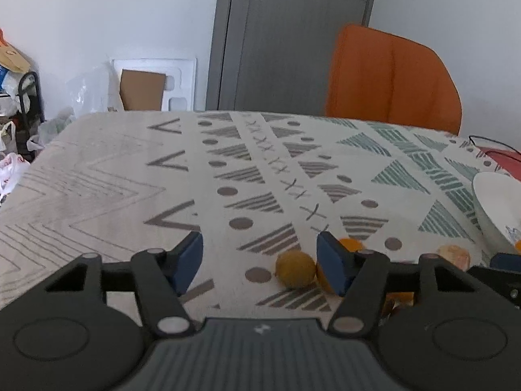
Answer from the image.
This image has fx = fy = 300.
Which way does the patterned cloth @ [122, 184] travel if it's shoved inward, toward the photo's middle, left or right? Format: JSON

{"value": "right"}

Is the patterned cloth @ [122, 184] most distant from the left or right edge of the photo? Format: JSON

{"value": "right"}

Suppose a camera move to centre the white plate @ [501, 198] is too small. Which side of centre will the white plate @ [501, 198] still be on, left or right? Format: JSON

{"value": "right"}

